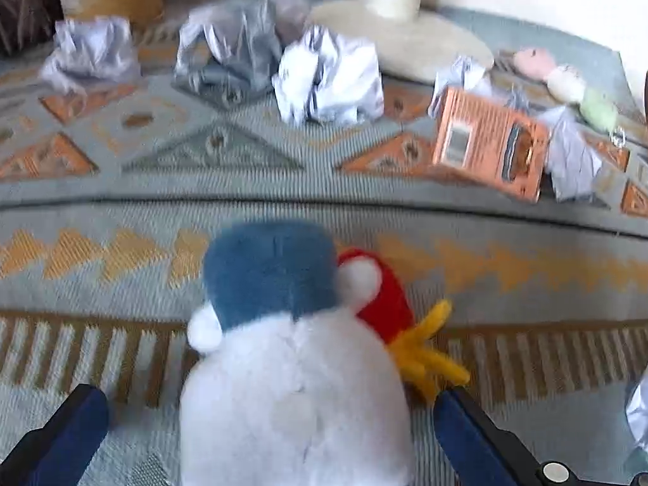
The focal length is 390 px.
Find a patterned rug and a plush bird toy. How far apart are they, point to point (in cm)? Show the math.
Patterned rug: pixel (38, 260), depth: about 14.1 cm
Plush bird toy: pixel (295, 412), depth: about 7.6 cm
Offset in the image plane: about 10.6 cm
Depth offset = 14.1 - 7.6 = 6.5 cm
Distance = sqrt(offset in the image plane^2 + depth offset^2) = sqrt(10.6^2 + 6.5^2) = 12.4 cm
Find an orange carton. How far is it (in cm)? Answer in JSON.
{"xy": [488, 143], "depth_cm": 15.0}
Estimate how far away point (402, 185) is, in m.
0.168
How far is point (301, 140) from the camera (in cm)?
18.4
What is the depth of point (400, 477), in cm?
8.0
